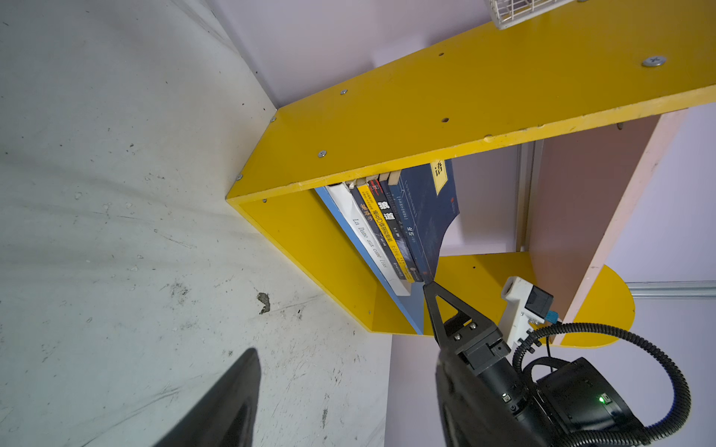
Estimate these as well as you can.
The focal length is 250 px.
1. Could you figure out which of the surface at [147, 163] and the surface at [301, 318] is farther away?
the surface at [301, 318]
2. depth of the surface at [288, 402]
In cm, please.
roughly 38.4 centimeters
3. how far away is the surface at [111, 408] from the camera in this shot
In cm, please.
roughly 20.7 centimeters
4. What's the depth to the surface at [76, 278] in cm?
roughly 19.7 centimeters
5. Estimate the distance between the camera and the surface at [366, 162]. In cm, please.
roughly 24.0 centimeters
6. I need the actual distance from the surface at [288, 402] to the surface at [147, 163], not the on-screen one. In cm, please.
roughly 35.7 centimeters
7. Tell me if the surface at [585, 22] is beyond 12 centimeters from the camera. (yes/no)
yes
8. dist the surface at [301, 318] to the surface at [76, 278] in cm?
roughly 29.4 centimeters
